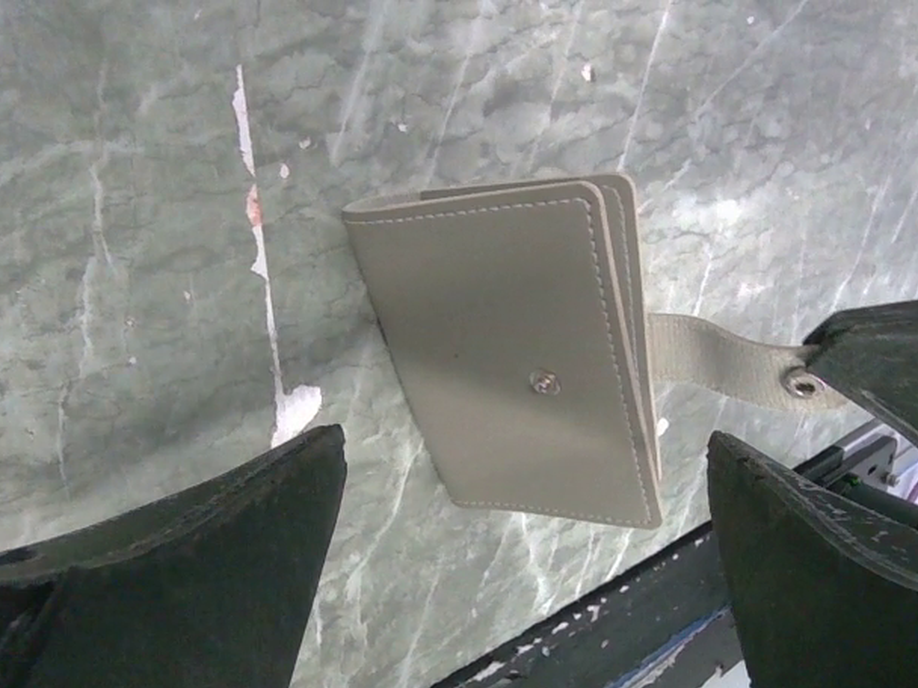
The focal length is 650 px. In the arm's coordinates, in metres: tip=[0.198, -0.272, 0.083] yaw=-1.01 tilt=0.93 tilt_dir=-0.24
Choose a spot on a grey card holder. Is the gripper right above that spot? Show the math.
Grey card holder: at (532, 350)
Going straight down, the gripper lands at: (369, 372)
Offset right in the picture ~ 0.017 m
Offset up in the picture ~ 0.015 m
Picture right, in the arm's axes = (cos(yaw), sin(yaw)) = (cos(-1.01), sin(-1.01)) = (0.532, -0.847)
Picture up, in the arm's axes = (-sin(yaw), cos(yaw)) = (0.847, 0.532)
Move = offset right * picture right + offset up * picture up = 0.017 * (0.532, -0.847) + 0.015 * (0.847, 0.532) = (0.022, -0.006) m
Target = tip + move = (0.198, -0.272) + (0.022, -0.006) = (0.220, -0.278) m
Distance to move = sqrt(0.022**2 + (-0.006)**2) = 0.023 m
Lined up (within 0.02 m)? 0.023 >= 0.02, so no
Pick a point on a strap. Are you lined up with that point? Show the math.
Strap: at (751, 370)
Going straight down, the gripper lands at: (369, 372)
Offset right in the picture ~ 0.050 m
Offset up in the picture ~ 0.014 m
Picture right, in the arm's axes = (cos(yaw), sin(yaw)) = (cos(-1.01), sin(-1.01)) = (0.532, -0.847)
Picture up, in the arm's axes = (-sin(yaw), cos(yaw)) = (0.847, 0.532)
Move = offset right * picture right + offset up * picture up = 0.050 * (0.532, -0.847) + 0.014 * (0.847, 0.532) = (0.038, -0.035) m
Target = tip + move = (0.198, -0.272) + (0.038, -0.035) = (0.236, -0.307) m
Distance to move = sqrt(0.038**2 + (-0.035)**2) = 0.052 m
Lined up (within 0.02 m)? 0.052 >= 0.02, so no
